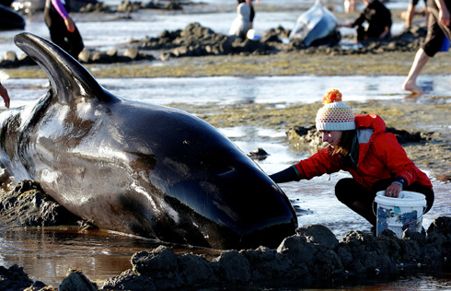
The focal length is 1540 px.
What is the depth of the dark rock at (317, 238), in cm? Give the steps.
Edge pixels: (296, 230), (338, 243)
True size ≈ 29.1 cm
Apparent size = √((338 − 296)² + (243 − 230)²) = 44 px
Distance from the camera = focal length × true size / apparent size = 1540 × 29.1 / 44 = 1018.5 cm
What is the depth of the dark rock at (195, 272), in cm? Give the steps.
Edge pixels: (179, 267), (212, 267)
True size ≈ 20.7 cm
Apparent size = 212 − 179 = 33 px
Distance from the camera = focal length × true size / apparent size = 1540 × 20.7 / 33 = 966.0 cm
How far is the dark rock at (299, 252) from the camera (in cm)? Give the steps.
Edge pixels: (283, 240), (313, 262)
True size ≈ 24.1 cm
Apparent size = √((313 − 283)² + (262 − 240)²) = 37 px
Distance from the camera = focal length × true size / apparent size = 1540 × 24.1 / 37 = 1003.1 cm
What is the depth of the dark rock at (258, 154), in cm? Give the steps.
Edge pixels: (247, 153), (269, 154)
True size ≈ 25.4 cm
Apparent size = √((269 − 247)² + (154 − 153)²) = 22 px
Distance from the camera = focal length × true size / apparent size = 1540 × 25.4 / 22 = 1778.0 cm
